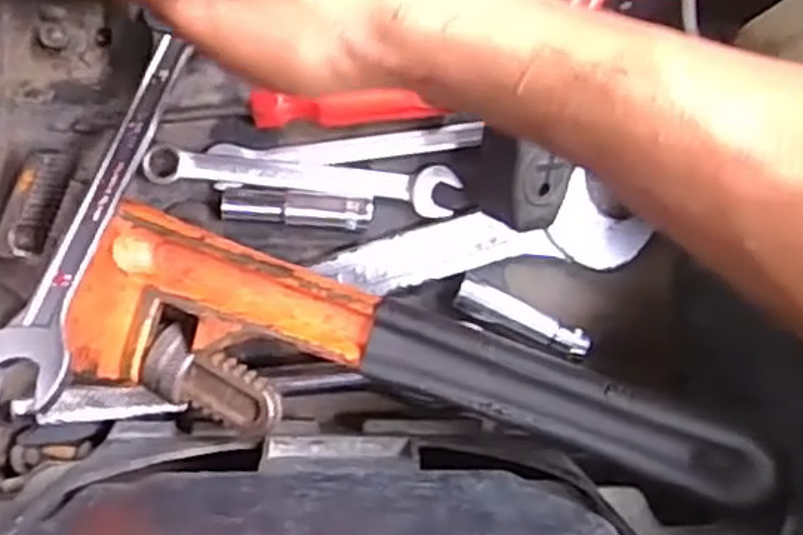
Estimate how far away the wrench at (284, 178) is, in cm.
38.6
